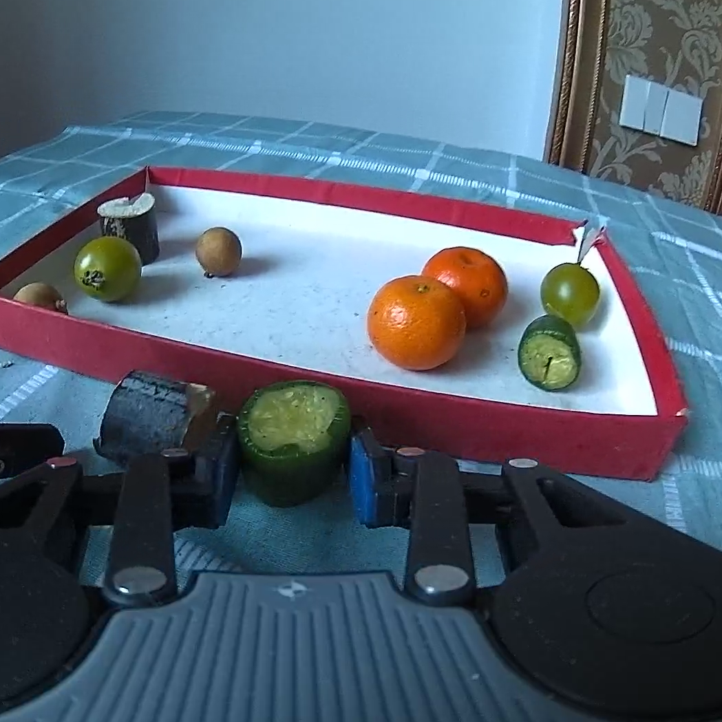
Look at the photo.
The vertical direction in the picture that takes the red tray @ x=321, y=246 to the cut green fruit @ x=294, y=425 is down.
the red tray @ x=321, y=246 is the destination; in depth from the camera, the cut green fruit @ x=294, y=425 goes farther
